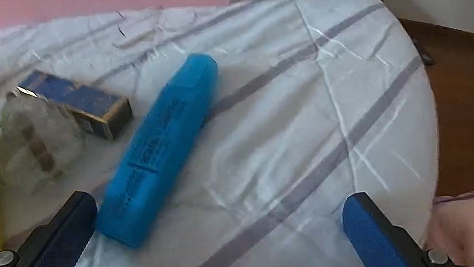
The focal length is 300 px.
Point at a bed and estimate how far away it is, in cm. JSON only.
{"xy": [296, 119], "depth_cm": 13.6}
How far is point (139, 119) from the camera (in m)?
0.141
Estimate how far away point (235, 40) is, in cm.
18.0
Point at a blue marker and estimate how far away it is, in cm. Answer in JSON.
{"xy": [162, 148], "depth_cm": 11.4}
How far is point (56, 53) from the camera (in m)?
0.184
